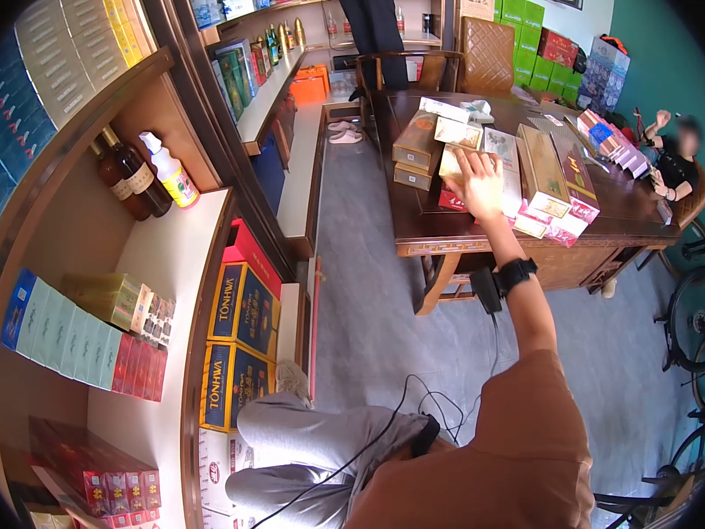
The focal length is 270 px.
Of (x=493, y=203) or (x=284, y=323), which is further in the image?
(x=284, y=323)

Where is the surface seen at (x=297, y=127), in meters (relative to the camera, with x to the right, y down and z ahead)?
(-0.368, -0.934, 1.649)

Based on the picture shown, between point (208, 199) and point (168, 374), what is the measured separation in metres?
0.433

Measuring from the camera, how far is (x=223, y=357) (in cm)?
60.6

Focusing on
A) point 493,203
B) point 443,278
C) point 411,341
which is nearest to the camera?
point 493,203

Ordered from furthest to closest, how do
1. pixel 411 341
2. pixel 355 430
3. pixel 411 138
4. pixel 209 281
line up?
pixel 411 341 > pixel 411 138 > pixel 209 281 > pixel 355 430

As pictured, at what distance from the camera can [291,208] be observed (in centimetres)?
126.8

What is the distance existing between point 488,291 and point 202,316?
20.25 inches

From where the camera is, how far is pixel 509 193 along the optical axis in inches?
18.84

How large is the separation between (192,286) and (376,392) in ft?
2.714

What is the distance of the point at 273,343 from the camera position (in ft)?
2.948

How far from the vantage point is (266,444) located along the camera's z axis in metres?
0.388

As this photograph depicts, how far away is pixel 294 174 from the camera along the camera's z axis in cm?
140.6

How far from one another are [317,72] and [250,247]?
1742 mm

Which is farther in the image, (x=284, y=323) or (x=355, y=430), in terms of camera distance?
(x=284, y=323)

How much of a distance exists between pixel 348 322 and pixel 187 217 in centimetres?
81.0

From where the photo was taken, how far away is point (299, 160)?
146.6 cm

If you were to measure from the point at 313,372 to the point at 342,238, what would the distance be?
69.0cm

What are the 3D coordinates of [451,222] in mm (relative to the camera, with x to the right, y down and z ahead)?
(233, -98, 601)

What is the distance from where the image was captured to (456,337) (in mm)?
1102

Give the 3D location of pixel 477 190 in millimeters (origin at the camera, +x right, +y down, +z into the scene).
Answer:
(183, -108, 356)

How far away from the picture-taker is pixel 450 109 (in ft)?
1.377

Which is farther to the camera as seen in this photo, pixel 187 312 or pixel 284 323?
pixel 284 323
